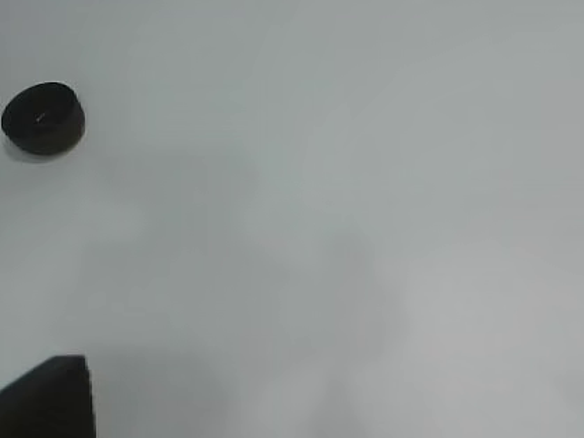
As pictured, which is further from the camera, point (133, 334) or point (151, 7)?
point (151, 7)

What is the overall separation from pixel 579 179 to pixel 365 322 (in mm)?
151

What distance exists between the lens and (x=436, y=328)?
355mm

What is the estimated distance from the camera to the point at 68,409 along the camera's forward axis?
0.369ft

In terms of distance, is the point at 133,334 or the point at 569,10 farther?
the point at 569,10

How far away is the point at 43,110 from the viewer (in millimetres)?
436

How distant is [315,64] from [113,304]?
20.2 cm

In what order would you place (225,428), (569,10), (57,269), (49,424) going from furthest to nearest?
(569,10) > (57,269) > (225,428) > (49,424)

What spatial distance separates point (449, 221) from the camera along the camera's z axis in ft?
1.274

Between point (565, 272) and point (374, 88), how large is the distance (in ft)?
0.550

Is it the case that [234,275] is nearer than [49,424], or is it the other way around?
[49,424]

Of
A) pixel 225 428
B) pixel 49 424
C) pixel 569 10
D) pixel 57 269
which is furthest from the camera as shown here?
pixel 569 10

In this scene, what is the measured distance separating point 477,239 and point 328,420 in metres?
0.128

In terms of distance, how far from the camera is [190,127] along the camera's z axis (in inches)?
17.54

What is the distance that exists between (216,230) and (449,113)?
16.1 cm

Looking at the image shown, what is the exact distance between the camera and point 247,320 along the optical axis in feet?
1.215

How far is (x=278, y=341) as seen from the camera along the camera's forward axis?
36.2cm

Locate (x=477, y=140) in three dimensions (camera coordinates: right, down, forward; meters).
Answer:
(0.112, -0.048, 0.416)

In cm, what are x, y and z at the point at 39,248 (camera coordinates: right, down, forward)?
(-14.3, 1.7, 40.9)

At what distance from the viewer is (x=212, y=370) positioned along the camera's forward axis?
0.358 meters

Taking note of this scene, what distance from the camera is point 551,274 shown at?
0.364 m

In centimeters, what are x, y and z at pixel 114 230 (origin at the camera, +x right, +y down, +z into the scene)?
(-10.2, 0.7, 41.0)

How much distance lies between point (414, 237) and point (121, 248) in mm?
165
